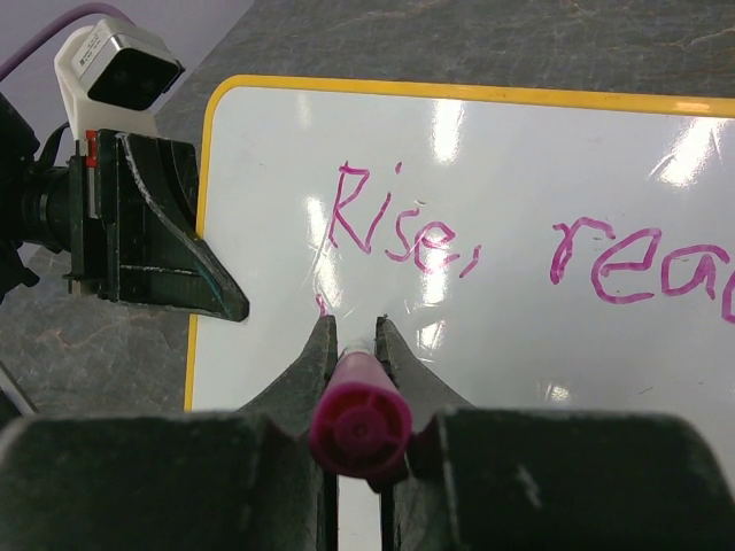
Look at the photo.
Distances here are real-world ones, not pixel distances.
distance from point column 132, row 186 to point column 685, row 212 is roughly 268 millimetres
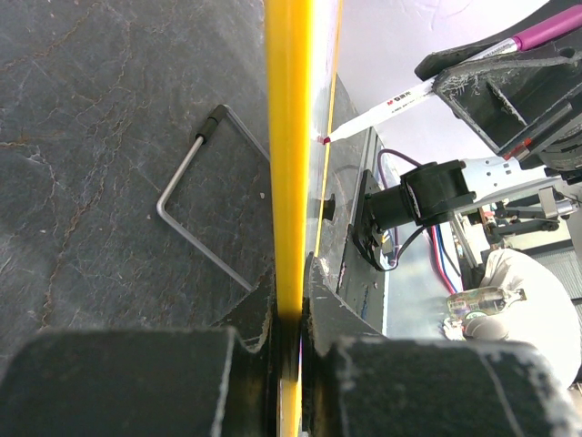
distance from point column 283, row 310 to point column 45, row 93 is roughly 197 millimetres
